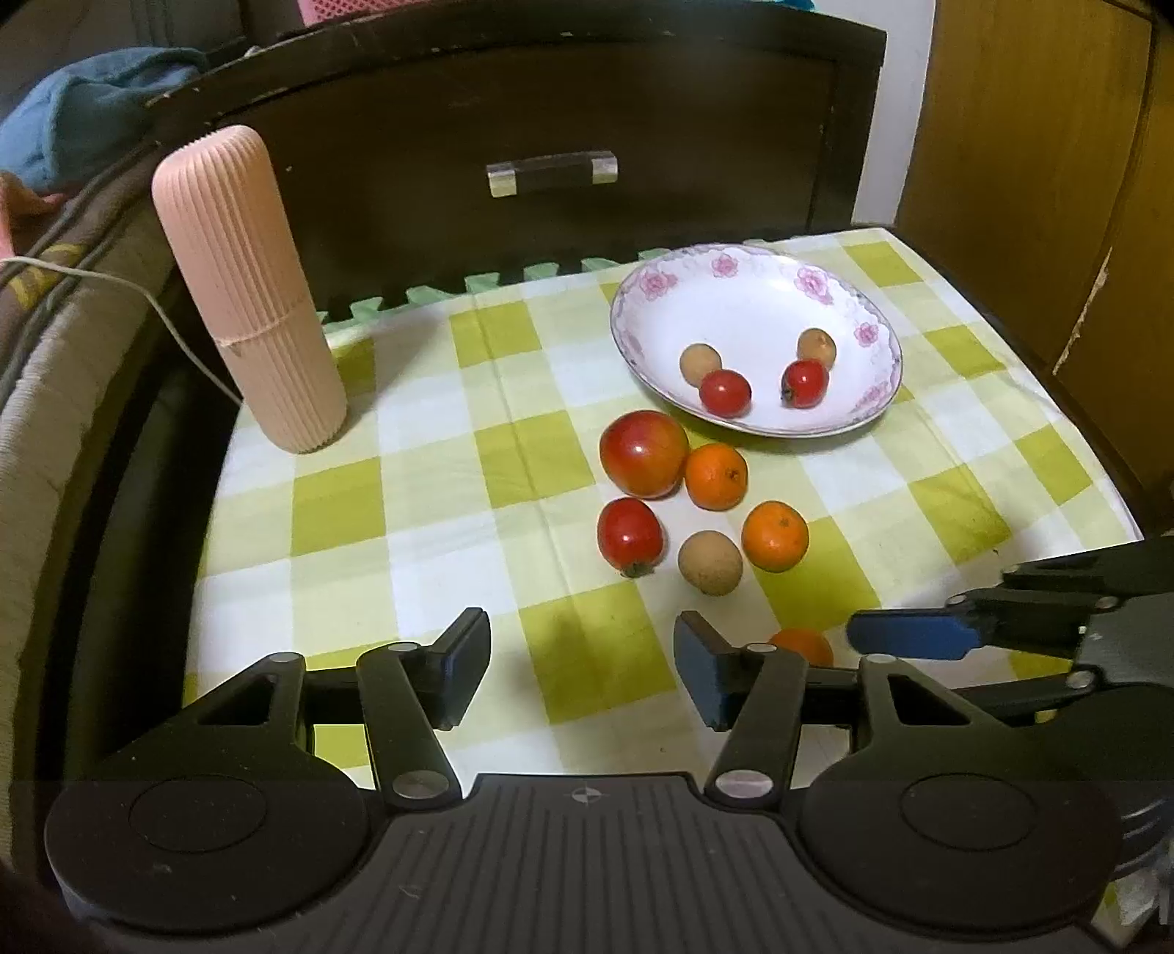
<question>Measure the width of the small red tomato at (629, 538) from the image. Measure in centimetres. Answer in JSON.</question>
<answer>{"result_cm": 3.4}</answer>
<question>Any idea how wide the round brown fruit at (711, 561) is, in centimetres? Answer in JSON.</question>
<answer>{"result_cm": 3.2}</answer>
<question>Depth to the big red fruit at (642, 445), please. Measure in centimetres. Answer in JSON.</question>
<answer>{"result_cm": 25.7}</answer>
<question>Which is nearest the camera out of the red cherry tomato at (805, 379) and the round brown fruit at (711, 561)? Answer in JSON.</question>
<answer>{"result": "round brown fruit"}</answer>
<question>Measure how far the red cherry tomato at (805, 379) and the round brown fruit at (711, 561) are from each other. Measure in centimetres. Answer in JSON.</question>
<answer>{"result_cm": 12.8}</answer>
